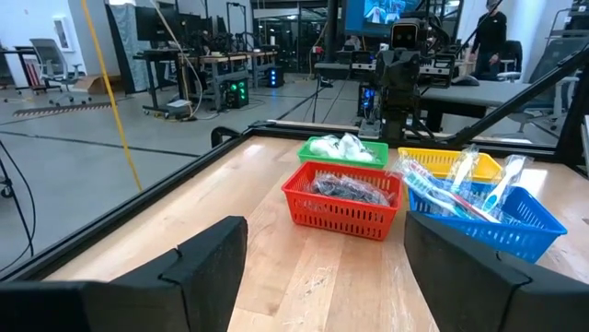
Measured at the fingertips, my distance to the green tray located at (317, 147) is 17 inches.
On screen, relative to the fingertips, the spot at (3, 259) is lower.
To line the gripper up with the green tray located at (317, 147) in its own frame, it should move 1 inch right and 4 inches down.
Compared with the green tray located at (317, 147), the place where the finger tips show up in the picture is lower.
